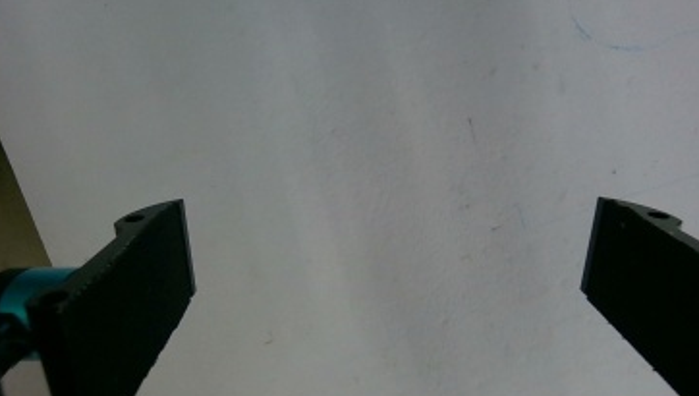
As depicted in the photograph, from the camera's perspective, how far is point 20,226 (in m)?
0.328

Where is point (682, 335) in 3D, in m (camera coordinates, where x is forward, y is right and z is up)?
(0.072, 0.056, -0.023)

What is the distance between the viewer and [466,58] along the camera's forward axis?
0.688ft

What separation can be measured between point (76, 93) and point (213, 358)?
0.517ft

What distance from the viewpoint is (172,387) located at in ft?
0.765

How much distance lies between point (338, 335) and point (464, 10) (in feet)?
0.593

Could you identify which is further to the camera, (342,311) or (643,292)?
(342,311)

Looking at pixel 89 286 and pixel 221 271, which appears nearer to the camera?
pixel 89 286

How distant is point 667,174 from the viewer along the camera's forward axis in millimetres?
222

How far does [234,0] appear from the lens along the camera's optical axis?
0.203 m

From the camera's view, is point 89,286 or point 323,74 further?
point 323,74

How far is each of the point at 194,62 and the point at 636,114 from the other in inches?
8.94

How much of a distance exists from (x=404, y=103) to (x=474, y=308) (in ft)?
0.382

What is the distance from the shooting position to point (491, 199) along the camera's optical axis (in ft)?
0.726

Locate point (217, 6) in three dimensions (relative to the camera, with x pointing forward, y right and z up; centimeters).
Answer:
(20.3, -6.5, 9.5)

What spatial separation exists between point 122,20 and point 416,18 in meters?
0.146

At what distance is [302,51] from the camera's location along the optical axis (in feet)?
0.680

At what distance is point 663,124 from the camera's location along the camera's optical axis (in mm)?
218

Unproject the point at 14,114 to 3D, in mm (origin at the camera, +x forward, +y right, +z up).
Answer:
(210, -173, 43)

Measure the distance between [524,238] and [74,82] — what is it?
247 millimetres

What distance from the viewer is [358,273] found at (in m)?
0.226
